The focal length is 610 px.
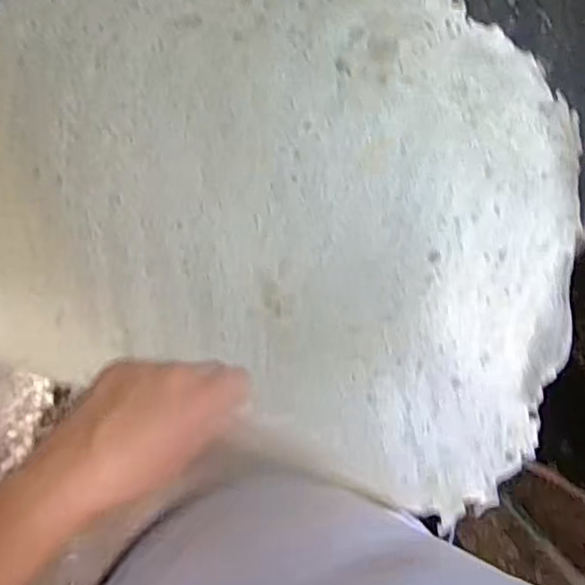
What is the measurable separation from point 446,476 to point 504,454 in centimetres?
5.8

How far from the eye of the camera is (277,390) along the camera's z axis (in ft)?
1.808

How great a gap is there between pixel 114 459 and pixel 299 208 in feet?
0.818

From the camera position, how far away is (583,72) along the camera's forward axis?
1.703ft

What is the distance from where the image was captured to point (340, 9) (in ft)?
1.699

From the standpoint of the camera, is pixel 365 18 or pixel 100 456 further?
pixel 365 18

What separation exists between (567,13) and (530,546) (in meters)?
0.658

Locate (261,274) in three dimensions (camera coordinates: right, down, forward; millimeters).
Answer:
(-23, -20, 546)

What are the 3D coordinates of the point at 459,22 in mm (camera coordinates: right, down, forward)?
(153, -248, 513)

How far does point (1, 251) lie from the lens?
0.552 meters

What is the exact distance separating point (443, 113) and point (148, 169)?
0.264m

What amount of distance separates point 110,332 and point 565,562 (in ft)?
1.944

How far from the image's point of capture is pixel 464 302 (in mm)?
545

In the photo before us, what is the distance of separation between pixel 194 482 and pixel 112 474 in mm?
45

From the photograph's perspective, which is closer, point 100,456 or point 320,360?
point 100,456

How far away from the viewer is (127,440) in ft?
1.233

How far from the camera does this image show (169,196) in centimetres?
54.1

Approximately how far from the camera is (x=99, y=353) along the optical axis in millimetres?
557

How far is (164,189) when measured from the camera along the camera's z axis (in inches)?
21.31

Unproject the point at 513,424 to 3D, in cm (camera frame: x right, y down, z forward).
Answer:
(19.8, 11.3, 54.8)
